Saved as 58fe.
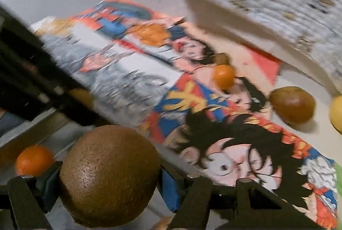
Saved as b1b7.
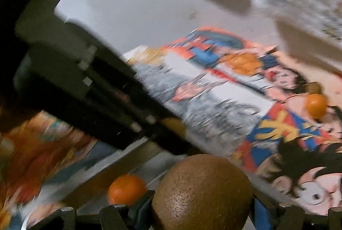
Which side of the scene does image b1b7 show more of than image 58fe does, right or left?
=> Left.
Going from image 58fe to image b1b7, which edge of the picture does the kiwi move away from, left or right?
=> Left.
